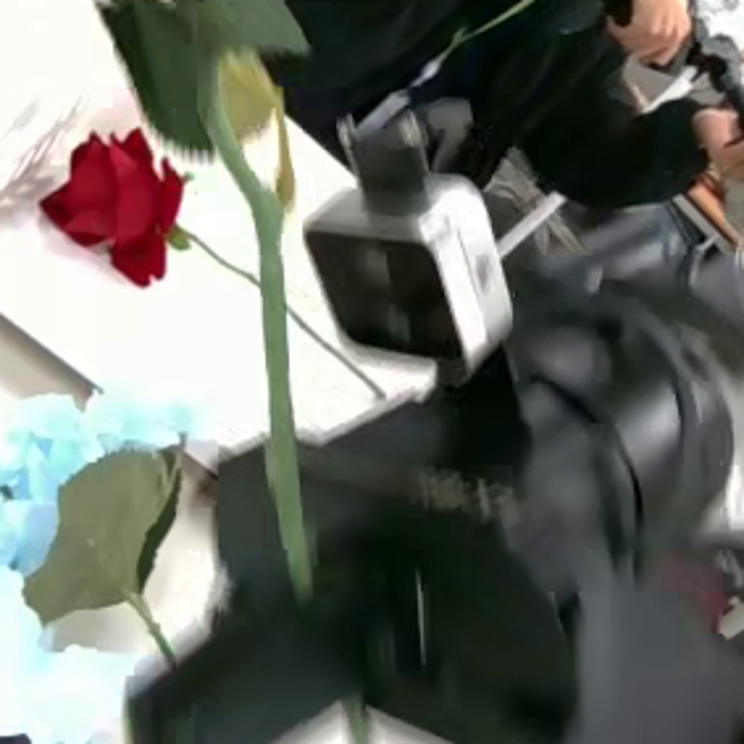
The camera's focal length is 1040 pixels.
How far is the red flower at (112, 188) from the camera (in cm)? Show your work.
Physical span ≈ 7.6 cm
Endpoints: (73, 161), (172, 230)
Span in the image = √((172 - 73)² + (230 - 161)²) = 121 px
Distance = focal length × physical span / span in the image = 1040 × 7.6 / 121 = 65.3 cm
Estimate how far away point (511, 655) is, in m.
0.228
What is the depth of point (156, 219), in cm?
67.7
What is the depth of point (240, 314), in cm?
77.5
